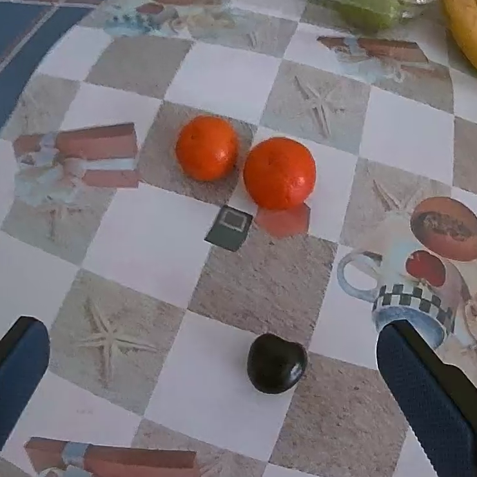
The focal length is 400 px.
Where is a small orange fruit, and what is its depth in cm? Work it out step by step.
Position in the image: (280, 173)
Opposite edges: (243, 173), (316, 173)
Size in pixels = 316 − 243 = 73 px
Actual size ≈ 3.9 cm
Depth = focal length × actual size ÷ size in pixels = 400 × 3.9 ÷ 73 = 21.4 cm
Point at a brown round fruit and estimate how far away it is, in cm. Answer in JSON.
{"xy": [445, 225], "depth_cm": 20.9}
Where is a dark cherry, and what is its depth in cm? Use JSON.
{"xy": [276, 362], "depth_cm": 16.7}
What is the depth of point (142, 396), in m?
0.181
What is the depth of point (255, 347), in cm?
17.3
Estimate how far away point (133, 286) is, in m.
0.208
